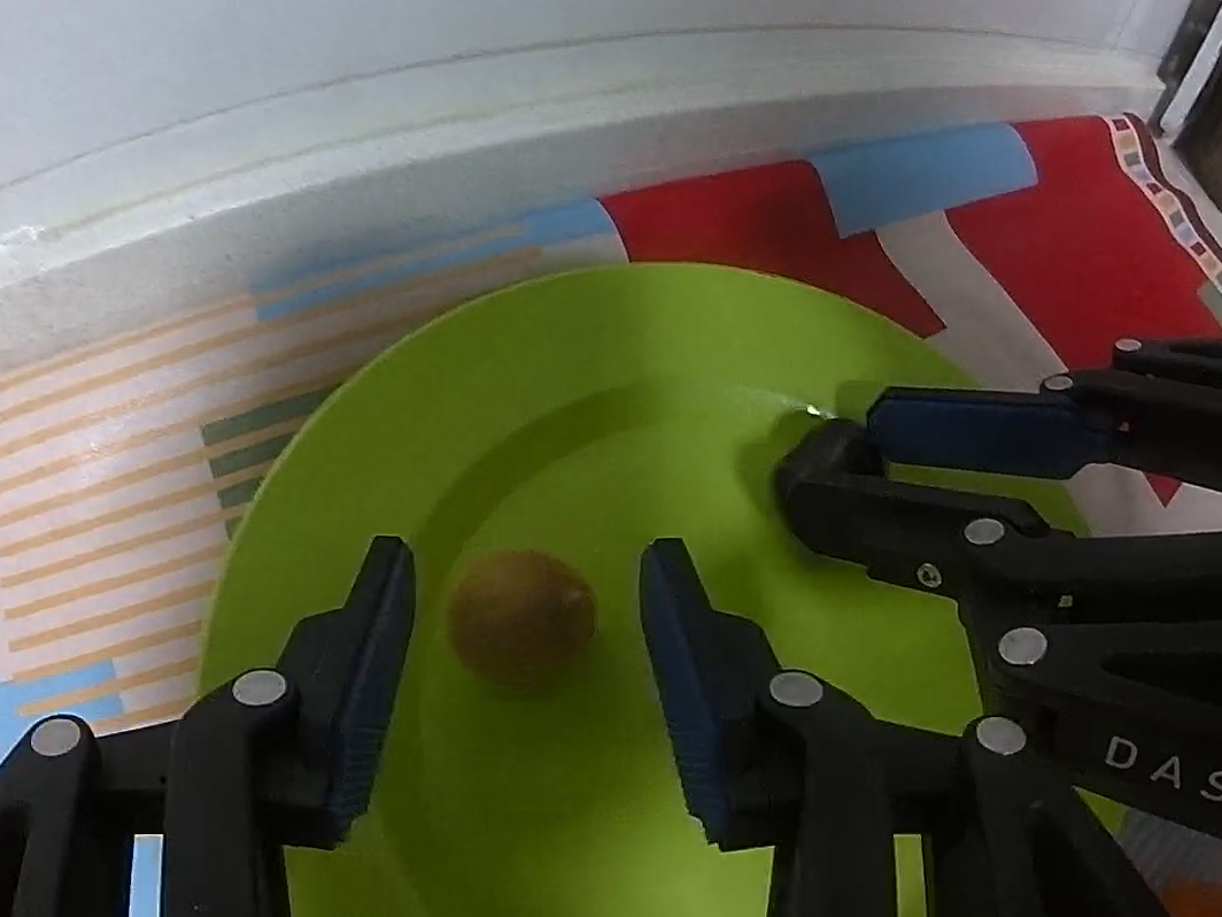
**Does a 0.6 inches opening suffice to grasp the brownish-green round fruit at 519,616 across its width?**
no

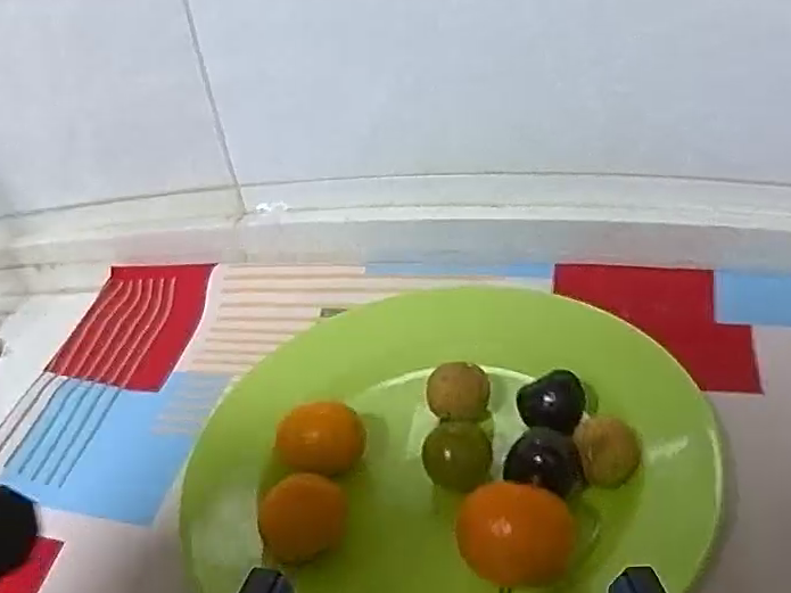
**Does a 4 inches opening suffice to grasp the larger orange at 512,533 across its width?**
yes

